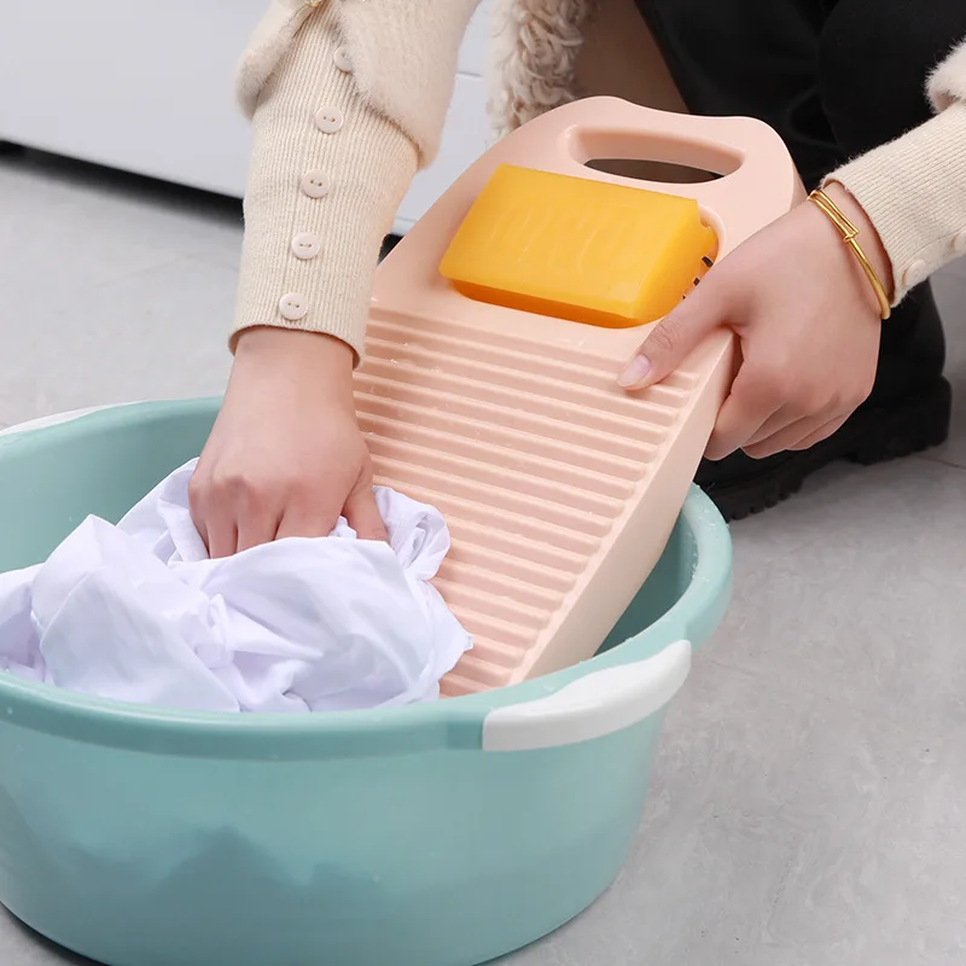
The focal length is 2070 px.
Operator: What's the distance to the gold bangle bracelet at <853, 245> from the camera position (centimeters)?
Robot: Approximately 86.2 cm.
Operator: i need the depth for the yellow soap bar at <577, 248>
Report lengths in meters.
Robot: Approximately 0.909 m.
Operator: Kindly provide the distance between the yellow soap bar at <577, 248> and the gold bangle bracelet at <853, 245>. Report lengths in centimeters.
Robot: Approximately 12.2 cm.
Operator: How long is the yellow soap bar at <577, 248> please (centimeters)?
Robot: Approximately 11.3 cm.
